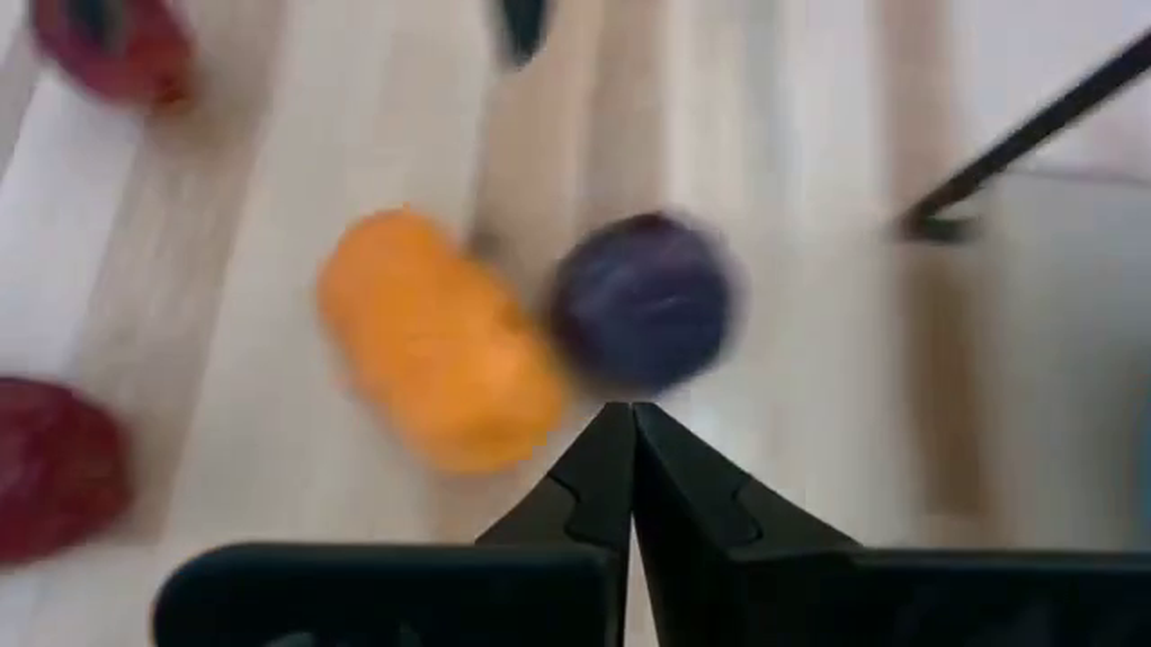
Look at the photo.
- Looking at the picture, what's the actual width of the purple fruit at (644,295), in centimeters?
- about 5.5 centimeters
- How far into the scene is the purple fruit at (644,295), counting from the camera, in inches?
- about 6.8 inches
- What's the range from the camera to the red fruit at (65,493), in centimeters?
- about 16.5 centimeters
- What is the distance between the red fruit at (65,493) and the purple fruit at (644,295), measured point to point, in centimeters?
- about 17.5 centimeters
